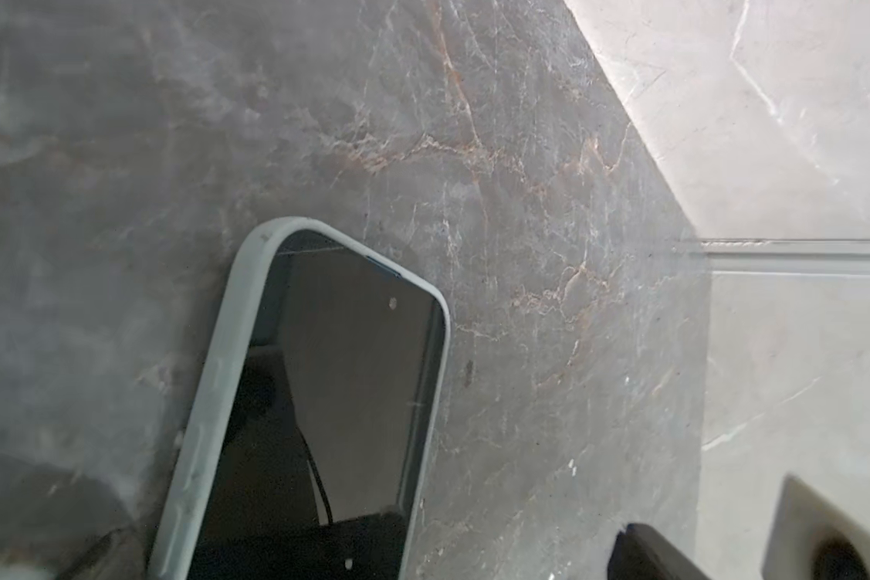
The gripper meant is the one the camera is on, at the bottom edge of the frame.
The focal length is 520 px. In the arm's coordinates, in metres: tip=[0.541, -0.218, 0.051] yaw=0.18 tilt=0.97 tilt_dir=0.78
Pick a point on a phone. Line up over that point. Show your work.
Phone: pixel (304, 513)
Where the gripper would land: (277, 527)
Error right in the image ≈ 0.007 m
Error up in the image ≈ 0.001 m
Image right, in the arm's axes = (cos(yaw), sin(yaw)) = (cos(0.18), sin(0.18)) = (0.984, 0.179)
Image up, in the arm's axes = (-sin(yaw), cos(yaw)) = (-0.179, 0.984)
Move = error right × image right + error up × image up = 0.007 × (0.984, 0.179) + 0.001 × (-0.179, 0.984) = (0.007, 0.002) m
New position = tip + move = (0.541, -0.218) + (0.007, 0.002) = (0.548, -0.216) m
Length of the move = √(0.007² + 0.002²) = 0.007 m
Lined up before moving (within 0.02 m)? 0.007 < 0.02, so yes
